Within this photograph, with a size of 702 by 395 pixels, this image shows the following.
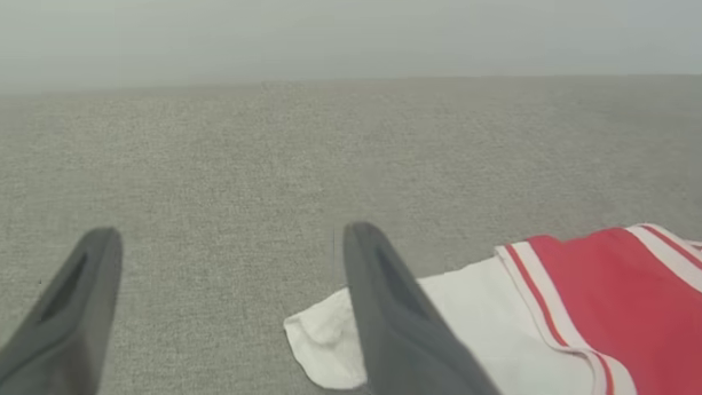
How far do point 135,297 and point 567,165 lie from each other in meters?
0.288

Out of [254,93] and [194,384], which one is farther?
[254,93]

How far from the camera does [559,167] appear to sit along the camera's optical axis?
39.2 cm

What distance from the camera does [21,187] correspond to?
0.992 feet

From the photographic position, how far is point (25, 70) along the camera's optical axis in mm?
551

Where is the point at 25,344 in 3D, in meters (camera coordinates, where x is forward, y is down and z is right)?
(0.068, 0.019, -0.043)

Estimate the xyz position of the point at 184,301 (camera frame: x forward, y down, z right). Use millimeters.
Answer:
(258, 50, -79)

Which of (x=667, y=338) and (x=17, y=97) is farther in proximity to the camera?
(x=17, y=97)

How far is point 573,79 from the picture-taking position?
1.734 feet

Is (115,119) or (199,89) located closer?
(115,119)

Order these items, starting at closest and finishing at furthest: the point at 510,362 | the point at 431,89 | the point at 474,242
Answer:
1. the point at 510,362
2. the point at 474,242
3. the point at 431,89

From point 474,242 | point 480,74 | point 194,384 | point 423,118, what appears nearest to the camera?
point 194,384

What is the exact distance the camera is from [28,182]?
1.006 ft

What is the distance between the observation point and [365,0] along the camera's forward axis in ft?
1.993

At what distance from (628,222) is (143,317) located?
279 millimetres

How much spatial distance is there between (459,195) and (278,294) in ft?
0.449

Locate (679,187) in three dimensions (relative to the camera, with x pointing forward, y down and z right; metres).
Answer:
(0.392, -0.007, 0.207)

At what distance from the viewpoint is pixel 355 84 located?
47.4 centimetres

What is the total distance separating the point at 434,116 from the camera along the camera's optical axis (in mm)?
432

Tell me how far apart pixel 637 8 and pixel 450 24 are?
22.9 cm

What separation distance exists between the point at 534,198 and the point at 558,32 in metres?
0.414

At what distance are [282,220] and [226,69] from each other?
0.355 metres

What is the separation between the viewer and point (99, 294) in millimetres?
82
